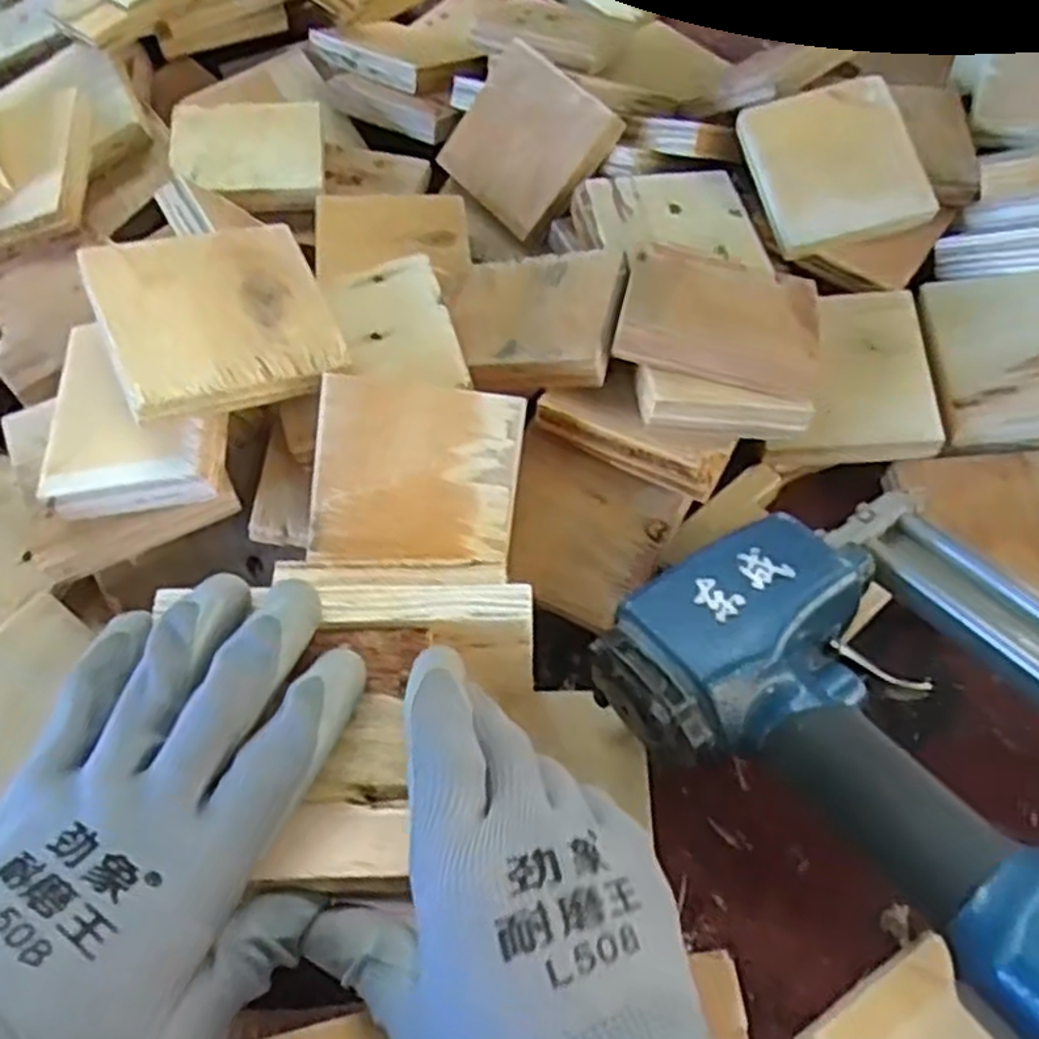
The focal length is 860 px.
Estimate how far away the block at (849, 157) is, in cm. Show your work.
Opposite edges: (756, 192), (914, 146)
Real span ≈ 8.9 cm
Span in pixels = √((914 - 756)² + (192 - 146)²) = 165 px
Depth = focal length · real span / span in pixels = 860 · 8.9 / 165 = 46.4 cm
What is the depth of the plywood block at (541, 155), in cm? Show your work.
Opposite edges: (574, 80), (473, 200)
Real span ≈ 9.3 cm
Span in pixels = √((574 - 473)² + (200 - 80)²) = 157 px
Depth = focal length · real span / span in pixels = 860 · 9.3 / 157 = 50.9 cm
